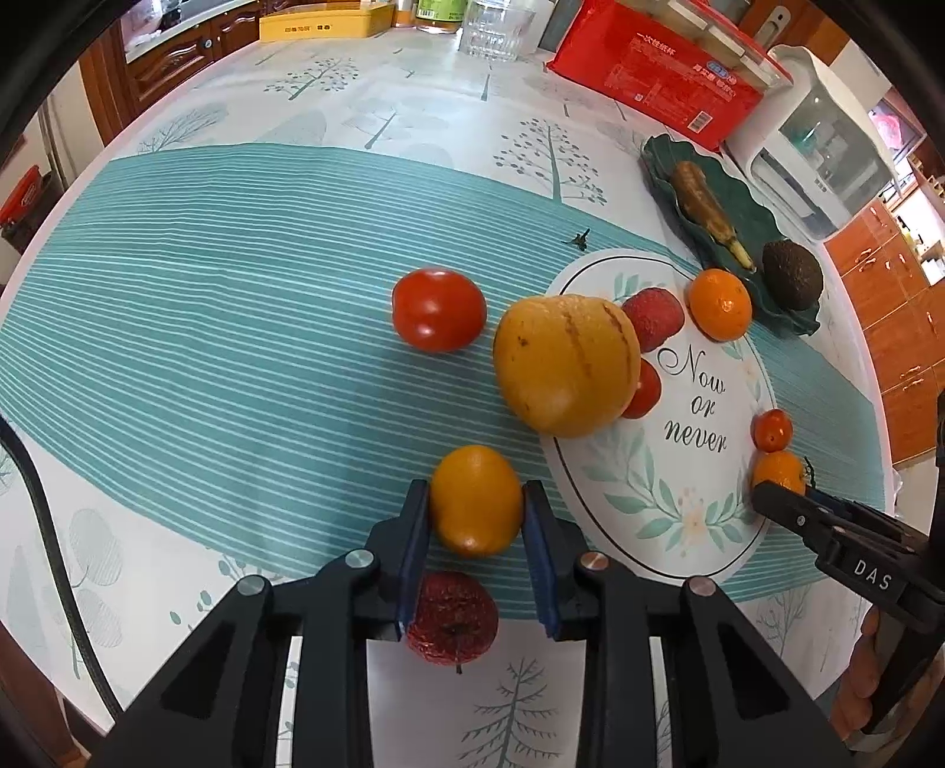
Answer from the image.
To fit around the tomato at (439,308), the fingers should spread 4 centimeters.
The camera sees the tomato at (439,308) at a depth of 13 centimeters.
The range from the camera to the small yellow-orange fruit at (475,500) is 10 centimeters.
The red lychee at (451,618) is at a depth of 9 centimeters.
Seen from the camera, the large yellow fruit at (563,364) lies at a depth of 11 centimeters.
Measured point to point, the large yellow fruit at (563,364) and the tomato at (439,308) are 5 centimeters apart.
